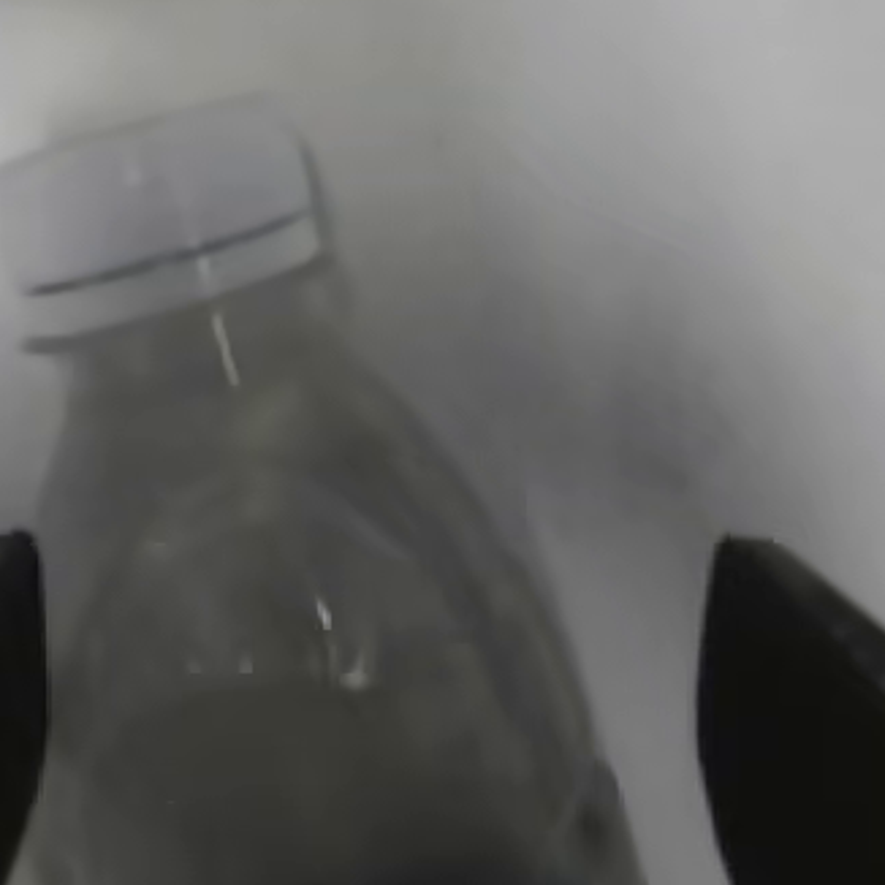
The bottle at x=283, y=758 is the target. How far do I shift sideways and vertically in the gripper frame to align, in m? 0.009 left; 0.034 down
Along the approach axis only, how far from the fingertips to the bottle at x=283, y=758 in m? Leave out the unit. 0.028
